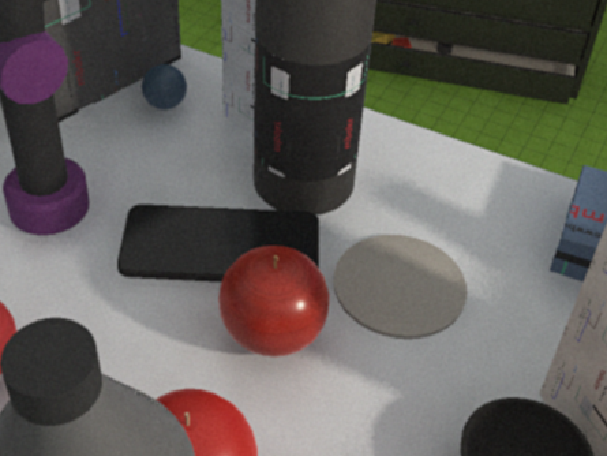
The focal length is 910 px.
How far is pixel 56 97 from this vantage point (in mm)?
812

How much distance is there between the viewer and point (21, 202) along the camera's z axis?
0.709m

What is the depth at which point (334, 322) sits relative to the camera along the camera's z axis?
2.256 feet

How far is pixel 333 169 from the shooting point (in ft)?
2.405

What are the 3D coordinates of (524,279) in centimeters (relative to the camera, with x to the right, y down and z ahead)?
(17.1, 3.9, 72.8)

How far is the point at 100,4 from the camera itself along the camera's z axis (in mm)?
789

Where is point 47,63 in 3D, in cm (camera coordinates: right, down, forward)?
(-18.1, -11.6, 62.5)

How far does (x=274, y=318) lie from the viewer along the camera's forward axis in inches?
24.16

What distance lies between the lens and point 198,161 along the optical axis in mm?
804

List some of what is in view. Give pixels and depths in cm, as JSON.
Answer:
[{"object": "bottle", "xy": [314, 26], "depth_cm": 62.8}, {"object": "phone", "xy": [208, 239], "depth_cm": 72.8}]

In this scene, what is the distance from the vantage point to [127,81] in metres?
0.869
